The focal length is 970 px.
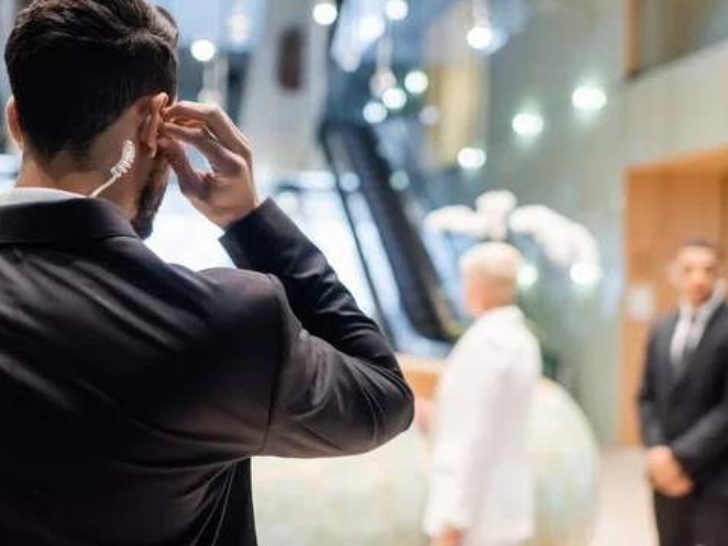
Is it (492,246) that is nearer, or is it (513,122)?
(492,246)

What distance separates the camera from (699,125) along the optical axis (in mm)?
8112

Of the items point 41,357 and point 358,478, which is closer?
point 41,357

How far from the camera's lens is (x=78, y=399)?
2.81ft

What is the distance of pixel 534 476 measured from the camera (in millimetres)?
3775

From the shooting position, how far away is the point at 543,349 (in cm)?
1033

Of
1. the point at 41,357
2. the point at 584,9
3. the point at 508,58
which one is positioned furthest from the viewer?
the point at 508,58

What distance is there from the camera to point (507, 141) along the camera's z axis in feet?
39.7

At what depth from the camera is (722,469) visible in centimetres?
367

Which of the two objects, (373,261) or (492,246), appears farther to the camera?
(373,261)

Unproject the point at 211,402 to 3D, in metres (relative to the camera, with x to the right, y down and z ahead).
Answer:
(-0.14, 0.12, 0.88)

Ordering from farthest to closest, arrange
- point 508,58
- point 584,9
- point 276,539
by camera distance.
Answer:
point 508,58
point 584,9
point 276,539

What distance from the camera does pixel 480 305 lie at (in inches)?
133

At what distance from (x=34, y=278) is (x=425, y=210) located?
1265 centimetres

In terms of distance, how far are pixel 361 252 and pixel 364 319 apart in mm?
11061

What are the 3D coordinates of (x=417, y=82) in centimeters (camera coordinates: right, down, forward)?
(85, -300, 1530)

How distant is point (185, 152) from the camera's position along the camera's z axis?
1008 millimetres

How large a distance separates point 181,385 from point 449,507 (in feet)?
7.76

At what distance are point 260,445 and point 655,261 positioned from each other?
893 centimetres

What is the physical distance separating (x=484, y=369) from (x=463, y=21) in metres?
11.7

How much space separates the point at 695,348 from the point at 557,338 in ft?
22.5

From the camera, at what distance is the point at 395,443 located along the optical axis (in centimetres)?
351

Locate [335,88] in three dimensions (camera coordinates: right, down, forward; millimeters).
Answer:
(-478, -3138, 16463)
